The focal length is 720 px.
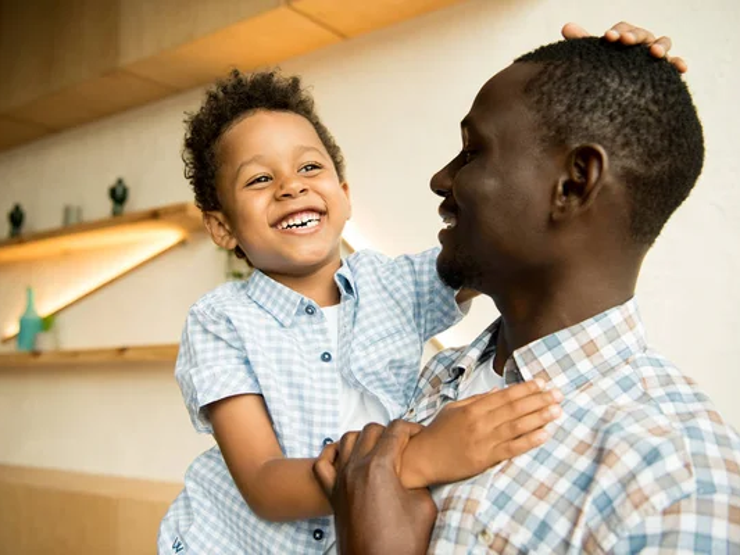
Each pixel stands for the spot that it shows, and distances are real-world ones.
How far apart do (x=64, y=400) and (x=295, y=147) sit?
328cm

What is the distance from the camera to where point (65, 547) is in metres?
3.43

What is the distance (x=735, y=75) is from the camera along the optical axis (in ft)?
6.83

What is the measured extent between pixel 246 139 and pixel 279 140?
66 millimetres

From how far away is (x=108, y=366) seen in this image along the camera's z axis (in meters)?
3.86

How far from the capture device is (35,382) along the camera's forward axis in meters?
4.26

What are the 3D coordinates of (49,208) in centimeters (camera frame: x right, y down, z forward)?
(-189, -41, 421)

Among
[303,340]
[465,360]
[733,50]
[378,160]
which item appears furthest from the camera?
[378,160]

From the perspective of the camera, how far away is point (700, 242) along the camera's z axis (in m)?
2.13

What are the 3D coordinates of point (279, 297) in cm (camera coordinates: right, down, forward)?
(-17, 4, 133)

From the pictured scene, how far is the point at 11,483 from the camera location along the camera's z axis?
3.71 metres

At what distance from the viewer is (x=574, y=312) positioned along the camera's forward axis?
3.02 ft

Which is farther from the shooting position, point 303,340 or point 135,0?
point 135,0

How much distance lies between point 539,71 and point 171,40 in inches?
95.8

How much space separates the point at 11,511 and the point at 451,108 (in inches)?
120

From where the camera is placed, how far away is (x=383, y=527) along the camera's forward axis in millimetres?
835

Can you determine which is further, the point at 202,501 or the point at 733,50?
the point at 733,50

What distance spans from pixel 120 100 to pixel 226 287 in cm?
264

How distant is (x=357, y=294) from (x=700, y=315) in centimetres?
123

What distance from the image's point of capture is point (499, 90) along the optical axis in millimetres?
959

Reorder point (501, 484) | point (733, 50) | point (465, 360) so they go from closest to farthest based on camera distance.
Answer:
point (501, 484)
point (465, 360)
point (733, 50)

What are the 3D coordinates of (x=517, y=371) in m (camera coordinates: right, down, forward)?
(0.20, 0.13, 0.98)

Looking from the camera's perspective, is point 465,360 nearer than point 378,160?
Yes
